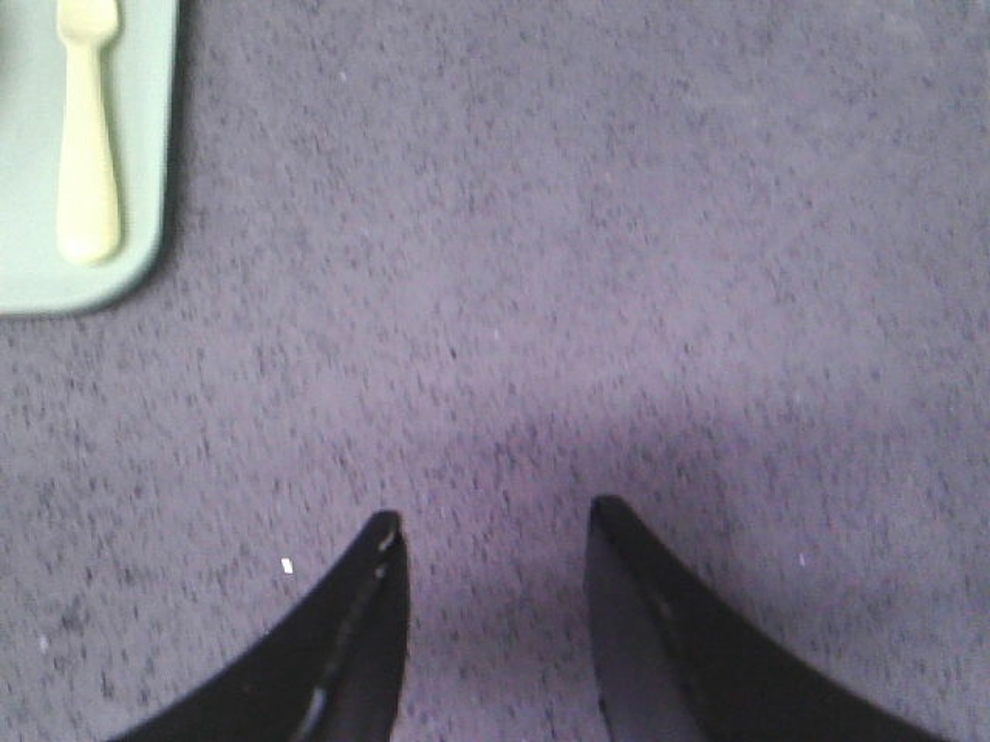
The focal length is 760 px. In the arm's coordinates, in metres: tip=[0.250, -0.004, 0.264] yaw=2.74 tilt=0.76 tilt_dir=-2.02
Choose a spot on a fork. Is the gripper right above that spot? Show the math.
Fork: at (87, 217)
Where the gripper would land: (491, 628)
Offset right in the picture ≈ -0.155 m
Offset up in the picture ≈ 0.153 m
Picture right, in the arm's axes = (cos(yaw), sin(yaw)) = (cos(2.74), sin(2.74)) = (-0.920, 0.391)
Picture up, in the arm's axes = (-sin(yaw), cos(yaw)) = (-0.391, -0.920)
Move = offset right · picture right + offset up · picture up = -0.155 · (-0.920, 0.391) + 0.153 · (-0.391, -0.920) = (0.083, -0.201) m
Goal = tip + move = (0.250, -0.004) + (0.083, -0.201) = (0.333, -0.205) m
Length of the move = √(0.083² + (-0.201)²) = 0.217 m
Lined up (within 0.02 m)? 0.217 ≥ 0.02, so no
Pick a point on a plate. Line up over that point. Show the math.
Plate: at (39, 285)
Where the gripper would land: (491, 628)
Offset right in the picture ≈ -0.168 m
Offset up in the picture ≈ 0.123 m
Picture right, in the arm's axes = (cos(yaw), sin(yaw)) = (cos(2.74), sin(2.74)) = (-0.920, 0.391)
Picture up, in the arm's axes = (-sin(yaw), cos(yaw)) = (-0.391, -0.920)
Move = offset right · picture right + offset up · picture up = -0.168 · (-0.920, 0.391) + 0.123 · (-0.391, -0.920) = (0.106, -0.179) m
Goal = tip + move = (0.250, -0.004) + (0.106, -0.179) = (0.356, -0.183) m
Length of the move = √(0.106² + (-0.179)²) = 0.208 m
Lined up already (within 0.02 m)? 0.208 ≥ 0.02, so no
